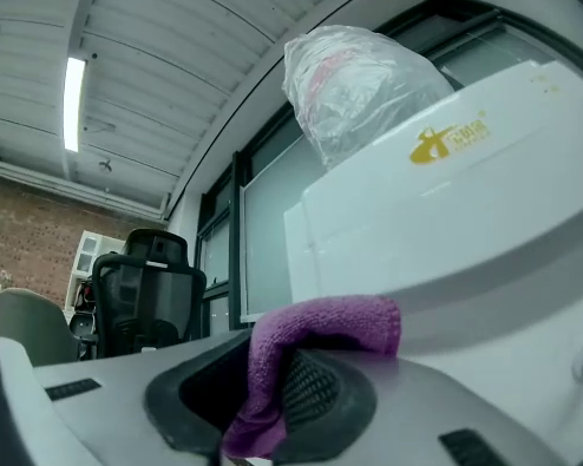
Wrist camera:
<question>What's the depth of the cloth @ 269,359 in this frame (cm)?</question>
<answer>8.3</answer>
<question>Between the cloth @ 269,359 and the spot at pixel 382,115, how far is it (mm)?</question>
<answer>239</answer>
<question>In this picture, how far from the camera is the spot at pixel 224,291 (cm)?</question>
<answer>136.9</answer>
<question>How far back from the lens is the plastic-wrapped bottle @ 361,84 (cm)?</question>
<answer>18.5</answer>
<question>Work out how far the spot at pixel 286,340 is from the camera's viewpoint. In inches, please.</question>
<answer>3.3</answer>
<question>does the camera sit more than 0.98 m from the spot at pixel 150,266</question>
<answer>No</answer>
